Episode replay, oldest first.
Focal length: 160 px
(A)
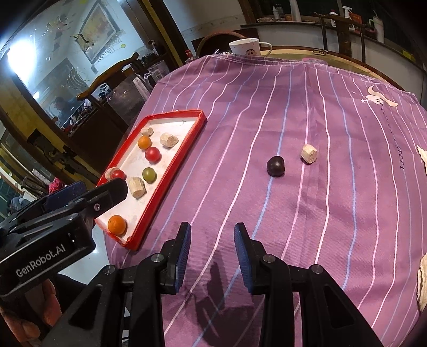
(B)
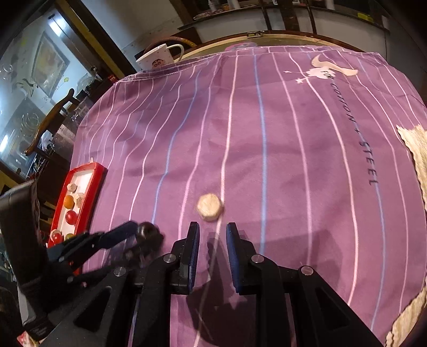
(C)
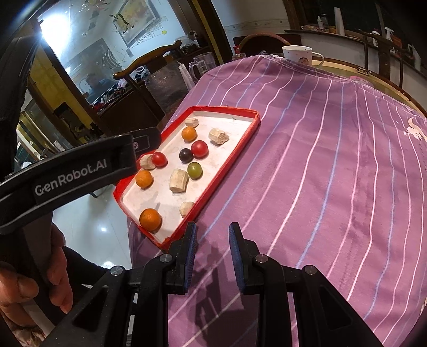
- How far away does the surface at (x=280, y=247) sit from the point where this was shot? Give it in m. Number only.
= 0.176
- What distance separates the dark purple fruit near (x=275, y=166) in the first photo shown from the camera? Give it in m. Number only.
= 0.207
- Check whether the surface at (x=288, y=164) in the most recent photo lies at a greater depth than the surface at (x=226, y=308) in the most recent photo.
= yep
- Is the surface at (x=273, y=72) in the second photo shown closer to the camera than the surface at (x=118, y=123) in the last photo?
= yep
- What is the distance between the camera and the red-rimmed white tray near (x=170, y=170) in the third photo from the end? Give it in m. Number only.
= 0.262
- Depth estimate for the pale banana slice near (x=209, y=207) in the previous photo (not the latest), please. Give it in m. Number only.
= 0.154
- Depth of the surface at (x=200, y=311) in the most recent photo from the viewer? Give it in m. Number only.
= 0.161
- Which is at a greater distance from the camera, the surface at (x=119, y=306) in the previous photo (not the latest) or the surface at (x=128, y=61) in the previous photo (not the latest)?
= surface at (x=128, y=61) in the previous photo (not the latest)
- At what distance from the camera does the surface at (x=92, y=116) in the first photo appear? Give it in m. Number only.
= 0.891
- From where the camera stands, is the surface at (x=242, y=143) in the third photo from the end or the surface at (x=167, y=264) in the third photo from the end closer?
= surface at (x=167, y=264) in the third photo from the end
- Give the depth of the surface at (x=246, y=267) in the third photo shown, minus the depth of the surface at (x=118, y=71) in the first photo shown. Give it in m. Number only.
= -0.535
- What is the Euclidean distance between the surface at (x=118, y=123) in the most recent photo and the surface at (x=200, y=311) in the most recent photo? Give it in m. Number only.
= 1.269
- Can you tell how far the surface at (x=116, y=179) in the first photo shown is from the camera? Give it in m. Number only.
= 0.112
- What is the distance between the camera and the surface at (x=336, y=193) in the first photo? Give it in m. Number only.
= 0.171
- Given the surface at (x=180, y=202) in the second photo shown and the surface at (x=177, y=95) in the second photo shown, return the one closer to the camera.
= surface at (x=180, y=202) in the second photo shown
